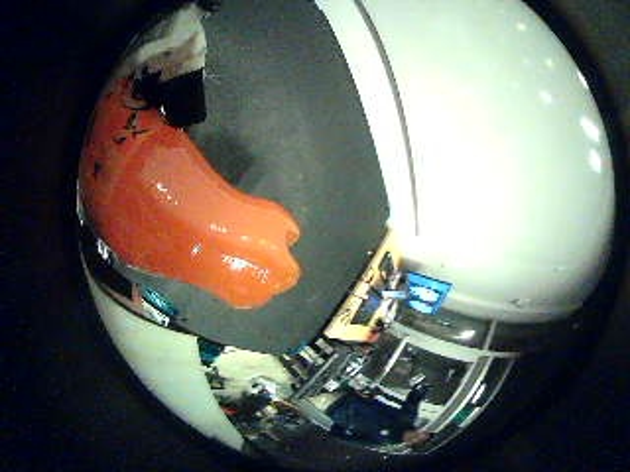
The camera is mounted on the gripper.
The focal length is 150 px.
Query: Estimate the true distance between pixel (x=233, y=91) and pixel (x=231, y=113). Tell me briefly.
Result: Pixel (x=231, y=113) lies at a distance from pixel (x=233, y=91) of about 5.5 centimeters.
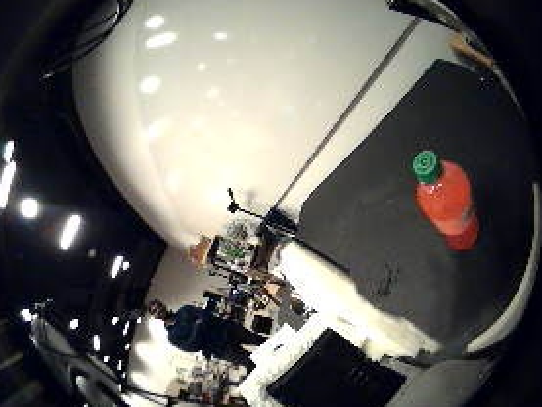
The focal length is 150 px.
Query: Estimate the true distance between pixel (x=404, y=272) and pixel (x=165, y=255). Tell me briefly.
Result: Pixel (x=165, y=255) lies at a distance from pixel (x=404, y=272) of about 650.7 centimeters.
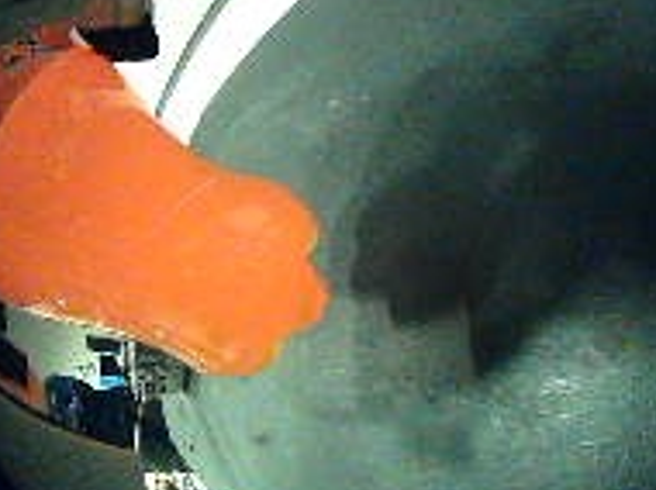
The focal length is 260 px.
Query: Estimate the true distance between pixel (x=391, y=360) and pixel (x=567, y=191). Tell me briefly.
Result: Pixel (x=567, y=191) lies at a distance from pixel (x=391, y=360) of about 11.3 centimeters.
